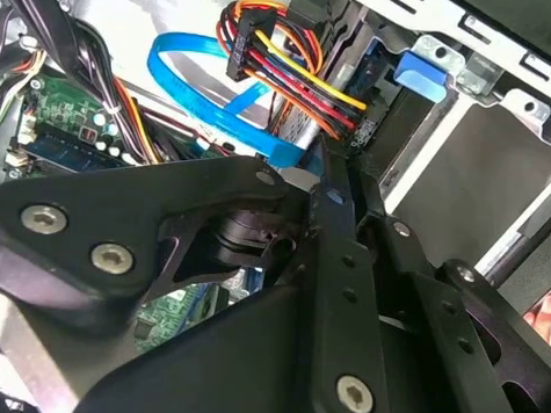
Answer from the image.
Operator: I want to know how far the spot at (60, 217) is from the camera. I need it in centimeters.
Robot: Its depth is about 7.4cm.
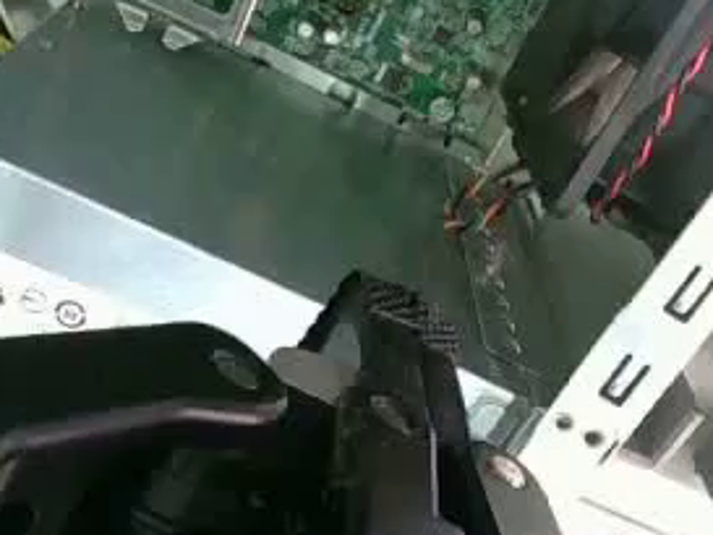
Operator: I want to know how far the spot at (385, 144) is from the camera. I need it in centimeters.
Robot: Its depth is about 33.5cm.
